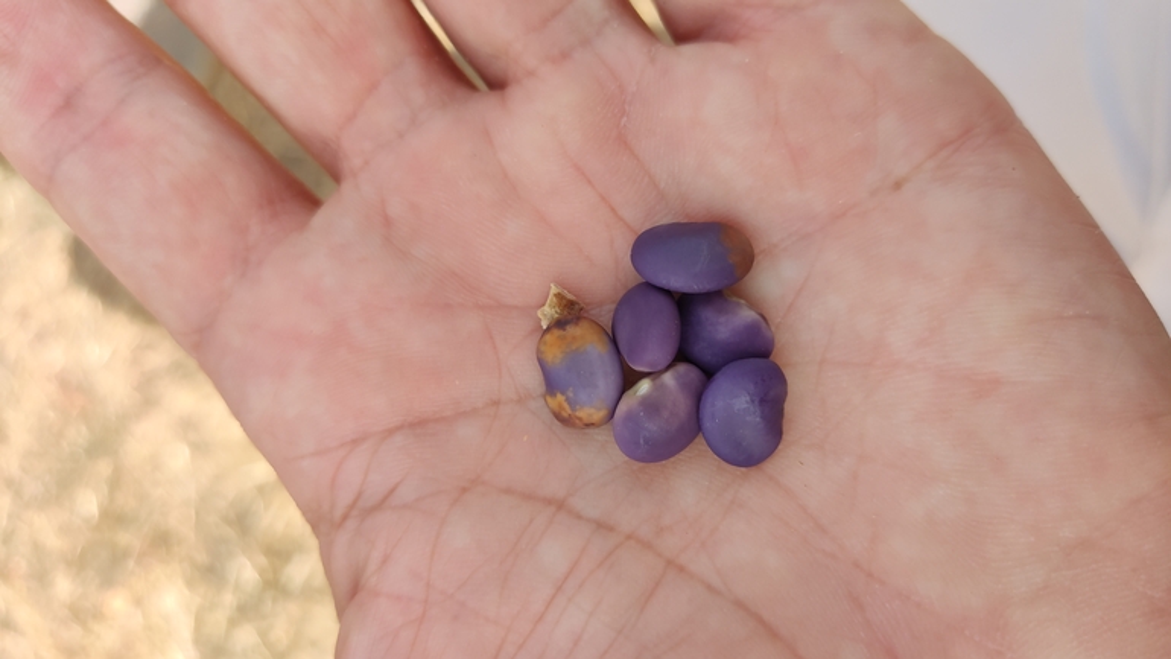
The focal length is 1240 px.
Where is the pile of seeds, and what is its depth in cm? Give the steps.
Location: (674, 353)
Edge pixels: (540, 341), (777, 366)
Apparent span = √((777 − 540)² + (366 − 341)²) = 238 px
Real span ≈ 2.5 cm
Distance = focal length × real span ÷ apparent span = 1240 × 2.5 ÷ 238 = 13.0 cm
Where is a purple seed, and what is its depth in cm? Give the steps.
Location: (692, 256)
Edge pixels: (630, 256), (753, 256)
Apparent span = 753 − 630 = 123 px
Real span ≈ 1.3 cm
Distance = focal length × real span ÷ apparent span = 1240 × 1.3 ÷ 123 = 13.1 cm
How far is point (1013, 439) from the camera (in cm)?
12.3
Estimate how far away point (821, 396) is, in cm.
13.1
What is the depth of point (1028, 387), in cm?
12.4
